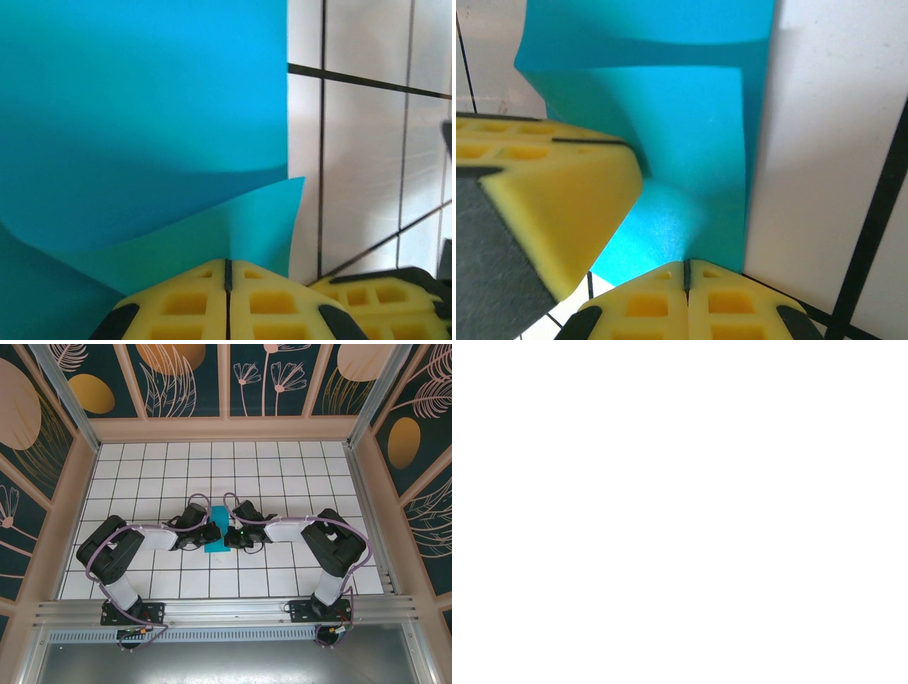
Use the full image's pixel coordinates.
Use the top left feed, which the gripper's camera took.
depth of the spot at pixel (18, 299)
The spot at pixel (18, 299) is at a depth of 2.5in.
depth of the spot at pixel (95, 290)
The spot at pixel (95, 290) is at a depth of 2.9in.
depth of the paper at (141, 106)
The paper at (141, 106) is at a depth of 3.0in.
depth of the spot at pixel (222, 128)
The spot at pixel (222, 128) is at a depth of 3.7in.
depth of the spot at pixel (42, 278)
The spot at pixel (42, 278) is at a depth of 2.6in.
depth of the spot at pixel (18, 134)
The spot at pixel (18, 134) is at a depth of 2.4in.
